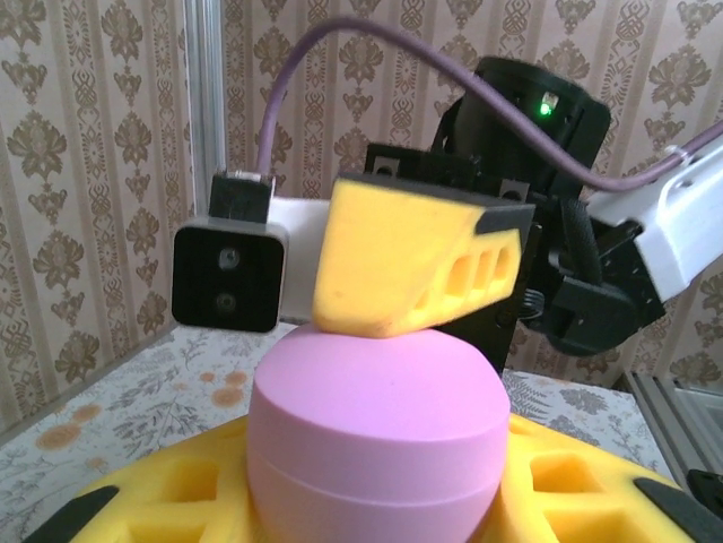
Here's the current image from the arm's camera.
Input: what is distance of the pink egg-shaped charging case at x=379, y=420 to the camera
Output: 5.2 centimeters
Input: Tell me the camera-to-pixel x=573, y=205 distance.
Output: 22.1 centimeters
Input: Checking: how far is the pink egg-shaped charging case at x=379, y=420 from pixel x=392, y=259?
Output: 3.9 centimeters
